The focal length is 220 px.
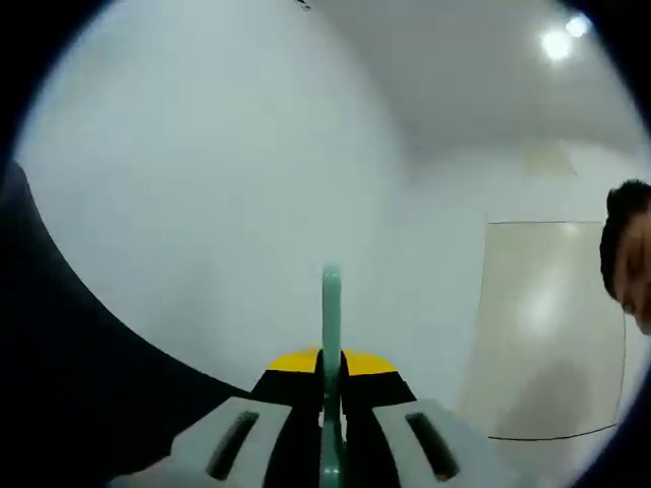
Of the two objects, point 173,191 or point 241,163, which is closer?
point 173,191

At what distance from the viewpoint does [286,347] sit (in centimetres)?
67.0

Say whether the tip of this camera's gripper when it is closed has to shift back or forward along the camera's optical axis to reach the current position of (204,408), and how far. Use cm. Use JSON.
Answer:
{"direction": "forward", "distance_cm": 14.4}

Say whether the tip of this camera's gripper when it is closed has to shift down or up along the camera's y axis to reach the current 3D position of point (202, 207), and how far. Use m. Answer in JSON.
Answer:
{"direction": "up", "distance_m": 0.158}

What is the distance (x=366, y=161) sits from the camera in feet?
3.167

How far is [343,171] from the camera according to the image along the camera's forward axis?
854mm

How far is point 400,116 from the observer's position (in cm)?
113.5

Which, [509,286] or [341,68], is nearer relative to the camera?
[509,286]

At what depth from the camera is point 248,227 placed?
0.576 metres

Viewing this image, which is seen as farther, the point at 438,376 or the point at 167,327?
the point at 438,376

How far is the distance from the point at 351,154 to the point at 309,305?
2.167 ft

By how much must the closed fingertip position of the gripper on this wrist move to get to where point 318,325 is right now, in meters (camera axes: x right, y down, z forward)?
(-0.049, 0.235, 0.650)

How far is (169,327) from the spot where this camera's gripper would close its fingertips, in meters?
0.520

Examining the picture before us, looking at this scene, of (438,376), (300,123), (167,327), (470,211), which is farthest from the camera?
(470,211)

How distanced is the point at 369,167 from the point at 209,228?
2.580 feet

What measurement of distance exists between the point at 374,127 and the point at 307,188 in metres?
0.617

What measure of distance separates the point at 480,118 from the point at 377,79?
674mm

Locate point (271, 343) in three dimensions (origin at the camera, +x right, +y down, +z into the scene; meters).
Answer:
(-0.198, 0.300, 0.628)

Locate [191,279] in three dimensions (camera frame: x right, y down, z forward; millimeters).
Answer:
(-356, 74, 457)

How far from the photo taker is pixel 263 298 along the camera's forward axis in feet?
2.015

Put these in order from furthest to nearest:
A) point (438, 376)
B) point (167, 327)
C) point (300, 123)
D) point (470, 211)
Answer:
point (470, 211)
point (300, 123)
point (438, 376)
point (167, 327)

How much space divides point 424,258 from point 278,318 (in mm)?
576

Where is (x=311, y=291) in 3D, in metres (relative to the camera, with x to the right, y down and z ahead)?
(-0.074, 0.146, 0.748)

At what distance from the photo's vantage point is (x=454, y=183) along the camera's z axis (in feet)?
3.122

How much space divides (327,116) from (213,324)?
2.817ft

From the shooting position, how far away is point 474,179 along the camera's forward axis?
883 mm

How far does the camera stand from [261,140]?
1.905 feet
